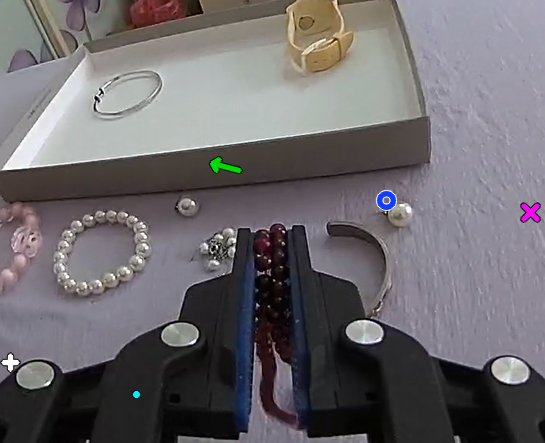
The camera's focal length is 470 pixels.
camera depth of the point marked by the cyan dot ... 6.7 cm
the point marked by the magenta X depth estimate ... 22.3 cm
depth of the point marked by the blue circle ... 25.7 cm
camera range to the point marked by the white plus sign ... 23.9 cm
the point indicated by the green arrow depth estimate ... 27.8 cm
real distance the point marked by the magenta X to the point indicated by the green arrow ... 18.3 cm
